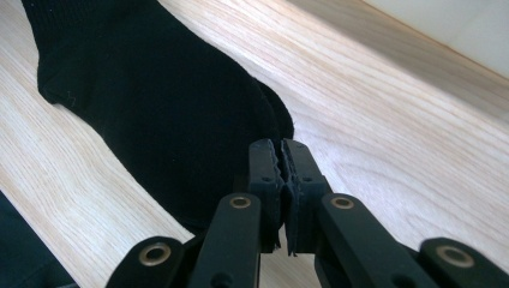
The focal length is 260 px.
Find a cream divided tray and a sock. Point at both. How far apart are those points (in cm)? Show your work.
Cream divided tray: at (465, 23), depth ≈ 11.9 cm
Sock: at (177, 108), depth ≈ 13.9 cm
Offset in the image plane ≈ 14.3 cm
Depth offset = 13.9 - 11.9 = 2.0 cm
Straight-line distance = √(offset in the image plane² + depth offset²) = √(14.3² + 2.0²) = 14.4 cm
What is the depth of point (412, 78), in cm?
13.9
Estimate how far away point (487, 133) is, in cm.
12.7
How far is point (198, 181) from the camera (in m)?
0.120
